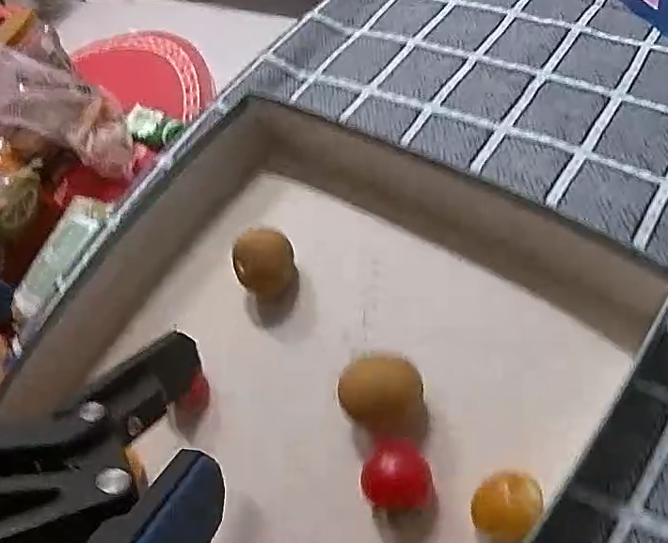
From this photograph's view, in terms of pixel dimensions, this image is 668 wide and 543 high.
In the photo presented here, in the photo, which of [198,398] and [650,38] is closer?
[198,398]

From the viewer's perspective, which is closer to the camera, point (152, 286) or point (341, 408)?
point (341, 408)

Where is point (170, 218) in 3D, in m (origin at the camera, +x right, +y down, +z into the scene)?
(-0.078, -0.025, 0.267)

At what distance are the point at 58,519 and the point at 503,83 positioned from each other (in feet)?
0.839

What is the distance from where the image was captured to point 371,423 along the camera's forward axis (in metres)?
0.183

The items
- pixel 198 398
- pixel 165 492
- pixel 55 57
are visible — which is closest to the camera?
pixel 165 492

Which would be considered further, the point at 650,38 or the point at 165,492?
the point at 650,38

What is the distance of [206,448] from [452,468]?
94mm

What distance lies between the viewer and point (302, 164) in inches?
10.55

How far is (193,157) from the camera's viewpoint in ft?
0.866

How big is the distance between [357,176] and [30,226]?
48.3 cm

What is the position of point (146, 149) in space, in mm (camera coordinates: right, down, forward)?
(-234, -147, 674)

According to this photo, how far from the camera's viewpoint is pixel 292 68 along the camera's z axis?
0.321m

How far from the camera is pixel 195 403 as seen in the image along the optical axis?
0.736 ft

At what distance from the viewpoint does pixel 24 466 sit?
115 millimetres

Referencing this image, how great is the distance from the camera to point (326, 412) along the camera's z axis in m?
0.203

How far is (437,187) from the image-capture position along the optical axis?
215 mm

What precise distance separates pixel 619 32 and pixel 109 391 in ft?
0.930

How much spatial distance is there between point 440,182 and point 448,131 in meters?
0.058

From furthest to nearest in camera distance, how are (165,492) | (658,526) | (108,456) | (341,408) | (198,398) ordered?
(198,398)
(341,408)
(658,526)
(108,456)
(165,492)

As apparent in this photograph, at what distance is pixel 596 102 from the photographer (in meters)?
0.239

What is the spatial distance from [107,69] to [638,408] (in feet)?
2.972

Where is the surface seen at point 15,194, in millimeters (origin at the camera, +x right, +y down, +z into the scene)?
(-351, -83, 559)
